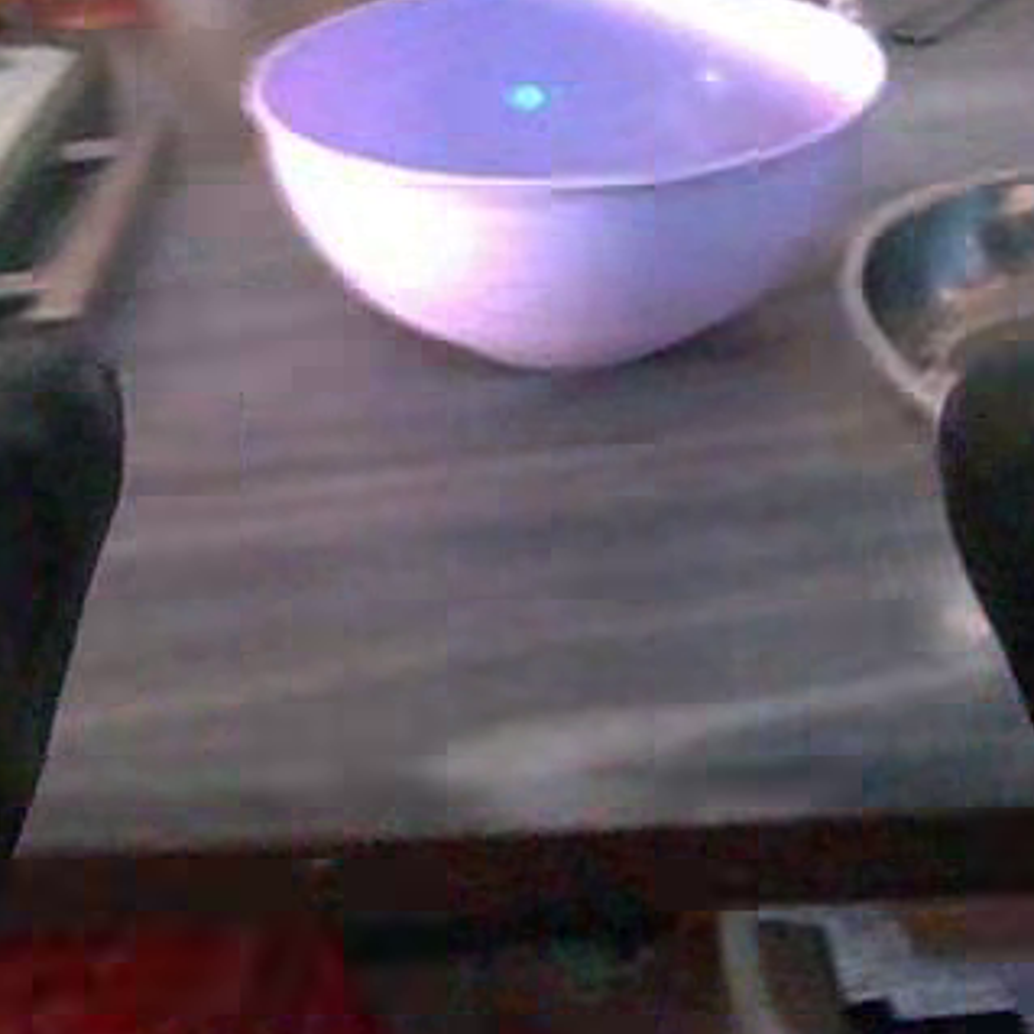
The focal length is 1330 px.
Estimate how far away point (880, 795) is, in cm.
20.8
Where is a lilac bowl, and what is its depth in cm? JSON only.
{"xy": [471, 153], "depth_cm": 34.6}
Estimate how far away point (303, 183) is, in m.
0.268
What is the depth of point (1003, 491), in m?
0.091
